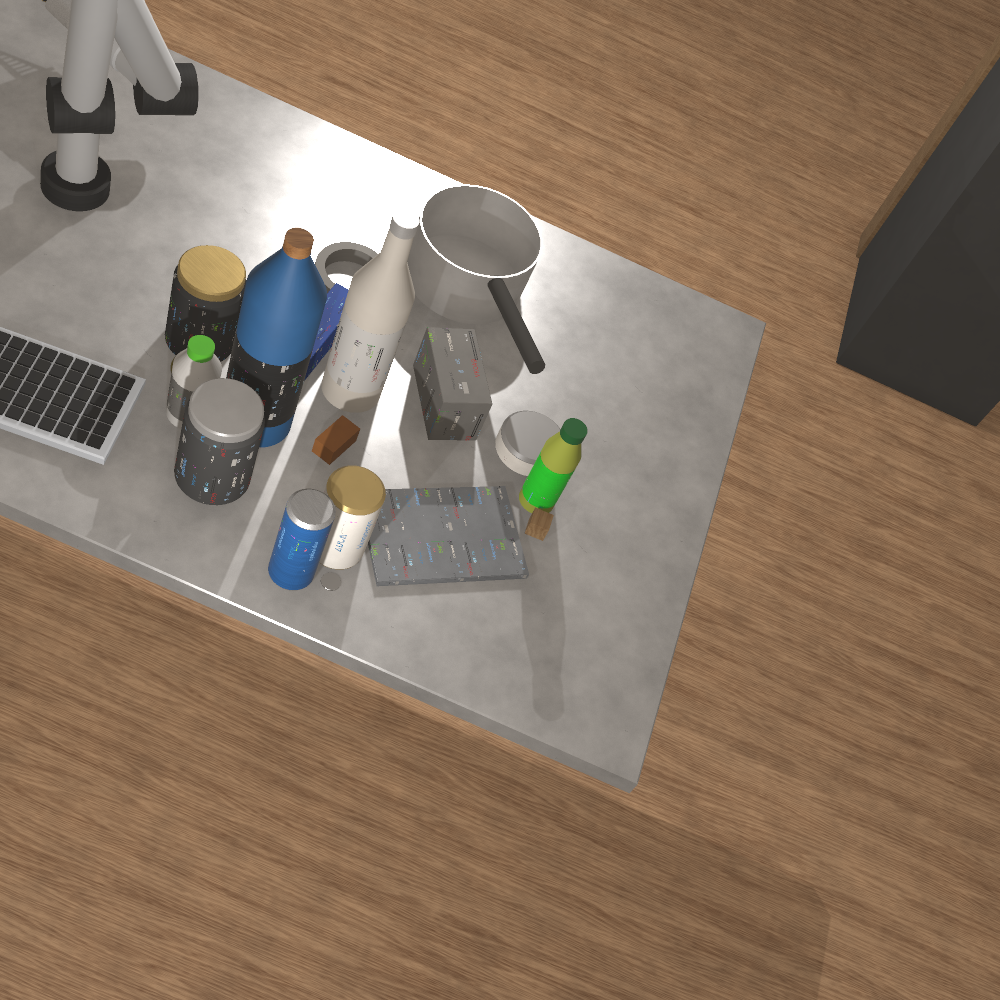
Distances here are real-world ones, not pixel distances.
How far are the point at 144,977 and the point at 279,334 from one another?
0.957m

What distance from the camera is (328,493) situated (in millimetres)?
1521

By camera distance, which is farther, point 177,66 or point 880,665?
point 880,665

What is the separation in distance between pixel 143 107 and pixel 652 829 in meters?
1.339

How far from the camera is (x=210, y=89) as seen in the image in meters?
2.005

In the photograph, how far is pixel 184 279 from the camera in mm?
1618

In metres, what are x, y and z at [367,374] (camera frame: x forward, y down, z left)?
(1.688, -0.151, 0.160)

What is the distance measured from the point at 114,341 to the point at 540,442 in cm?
53.7

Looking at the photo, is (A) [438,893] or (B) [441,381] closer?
(B) [441,381]

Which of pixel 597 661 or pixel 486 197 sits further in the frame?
pixel 486 197

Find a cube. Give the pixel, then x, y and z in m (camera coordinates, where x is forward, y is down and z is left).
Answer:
(539, 524), at (1.700, 0.030, -0.048)

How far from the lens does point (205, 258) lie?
5.394 ft

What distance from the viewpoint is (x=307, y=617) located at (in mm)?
1564

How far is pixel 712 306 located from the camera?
205.2 cm

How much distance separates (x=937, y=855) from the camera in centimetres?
239.5

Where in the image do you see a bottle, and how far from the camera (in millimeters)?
(372, 322), 1614 millimeters

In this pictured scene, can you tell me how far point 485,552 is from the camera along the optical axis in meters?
1.672

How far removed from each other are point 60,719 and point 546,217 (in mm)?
1532

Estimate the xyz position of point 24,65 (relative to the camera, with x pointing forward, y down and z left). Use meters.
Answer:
(1.925, -0.598, 0.654)
